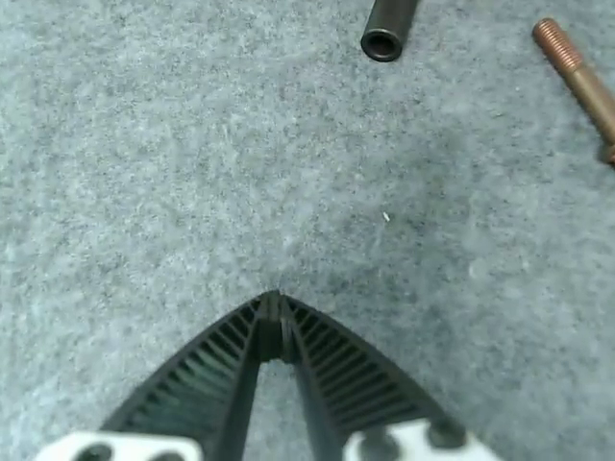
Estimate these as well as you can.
Report the depth value at the point at (491, 163).
(a) 0.330m
(b) 0.175m
b
The point at (499, 389) — depth?
(a) 0.073m
(b) 0.149m
b
In this image, is the point at (51, 298) over 0.3m away from the camera?
(a) No
(b) Yes
a
Please tell me the depth of the point at (44, 289) as seen from the camera.
(a) 0.336m
(b) 0.038m
(c) 0.162m
(d) 0.078m
c
Work out which of the point at (397, 409) and the point at (259, 97) is closer to the camera.
(a) the point at (259, 97)
(b) the point at (397, 409)
b
Judge whether the point at (536, 60) lies more than 0.34m away from the camera.
(a) No
(b) Yes
a
I need the actual distance from the point at (397, 409) to the point at (491, 163), not the on-screen one.
(a) 0.125m
(b) 0.073m
a
